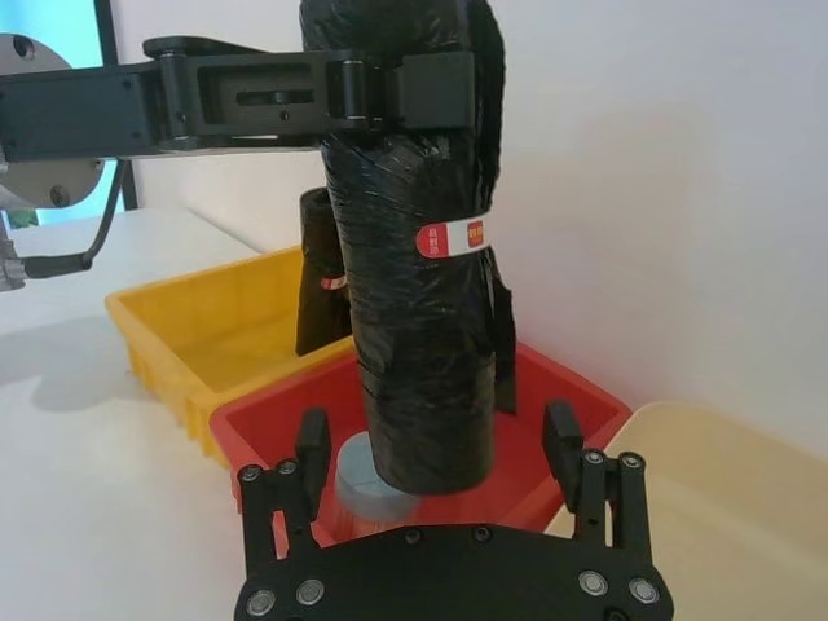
Prompt: Would a 0.9 inches slot accommodate the red label seen at (452,237) widthwise? (yes/no)
Response: Yes.

Prompt: What is the depth value of the garbage bag seen at (414,351)? Say it as you would aloud.
Response: Six inches.

Prompt: Looking at this photo, what's the depth of the red label seen at (452,237)? Say it as you would aloud.
Response: Six inches.

